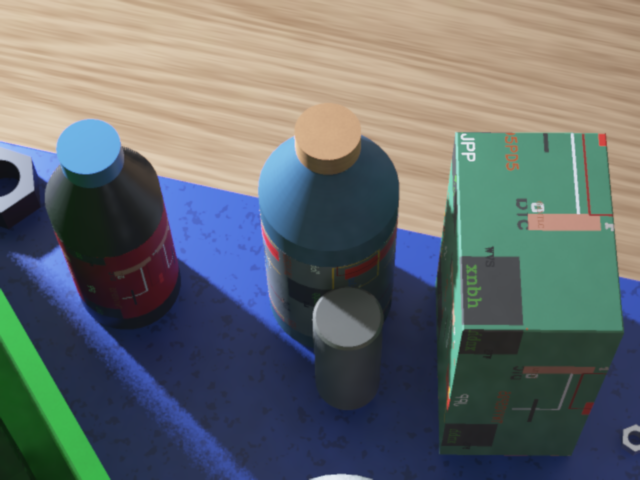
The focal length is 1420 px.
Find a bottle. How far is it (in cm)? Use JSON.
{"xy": [112, 227], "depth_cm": 68.2}
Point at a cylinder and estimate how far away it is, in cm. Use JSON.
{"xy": [347, 347], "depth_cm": 67.9}
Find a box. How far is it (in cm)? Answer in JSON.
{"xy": [525, 292], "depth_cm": 60.7}
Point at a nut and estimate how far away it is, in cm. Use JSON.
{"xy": [625, 441], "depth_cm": 73.4}
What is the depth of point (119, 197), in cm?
67.5
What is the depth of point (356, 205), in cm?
65.5
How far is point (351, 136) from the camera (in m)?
0.633
